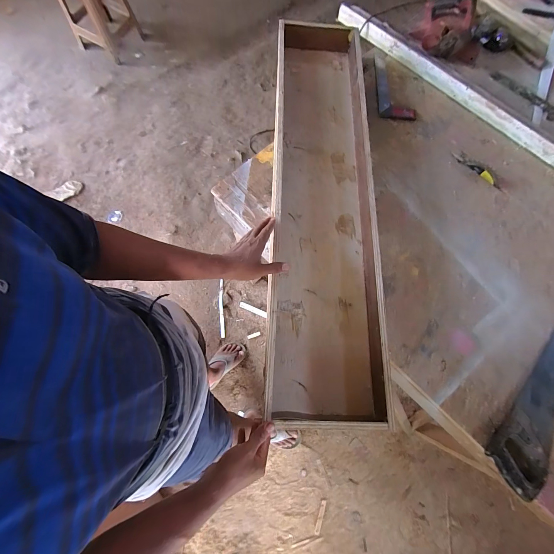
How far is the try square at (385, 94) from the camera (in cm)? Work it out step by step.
Edge pixels: (374, 55), (414, 121)
Physical size parallel to the image plane ~ 27.1 cm
Apparent size = sqrt((414 - 374)**2 + (121 - 55)**2) = 77 px
Focal length ~ 260 px
Distance from the camera = focal length * physical size / apparent size = 260 * 27.1 / 77 = 91.5 cm
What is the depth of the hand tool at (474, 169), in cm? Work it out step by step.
Edge pixels: (453, 153), (495, 182)
Physical size parallel to the image plane ~ 16.3 cm
Apparent size = sqrt((495 - 453)**2 + (182 - 153)**2) = 51 px
Distance from the camera = focal length * physical size / apparent size = 260 * 16.3 / 51 = 83.1 cm
